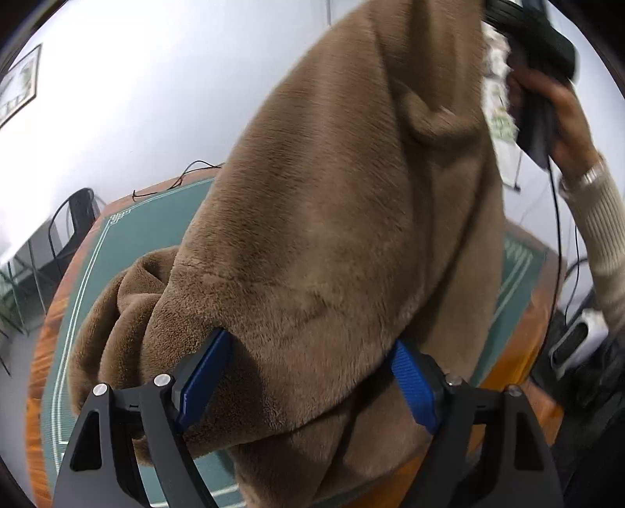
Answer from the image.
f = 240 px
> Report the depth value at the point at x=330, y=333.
10.1 cm.
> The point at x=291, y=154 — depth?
10.1 cm.
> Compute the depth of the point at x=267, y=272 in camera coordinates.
10.3 cm.
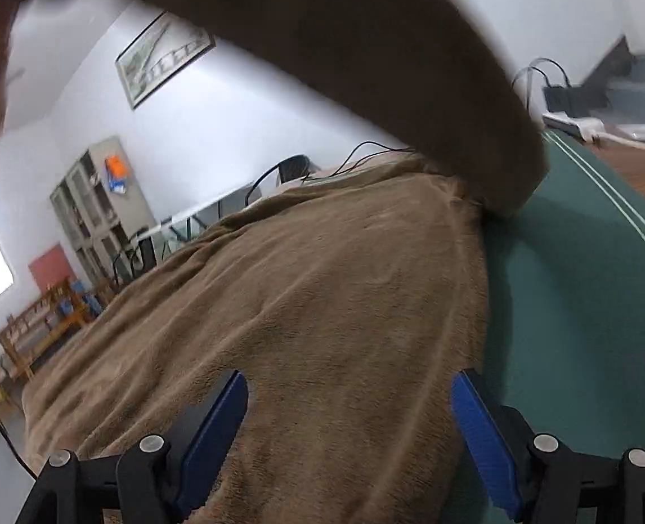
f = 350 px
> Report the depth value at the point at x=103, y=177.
300.2 cm.
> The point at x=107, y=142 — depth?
303.9 cm.
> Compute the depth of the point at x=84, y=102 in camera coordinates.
310.5 cm.
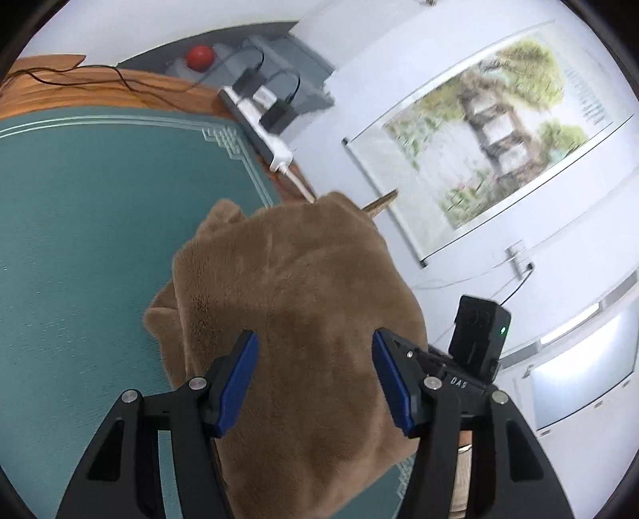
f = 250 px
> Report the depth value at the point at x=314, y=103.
117.0 cm.
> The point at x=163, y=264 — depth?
20.5 cm.
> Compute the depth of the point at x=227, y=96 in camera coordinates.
41.2 cm.
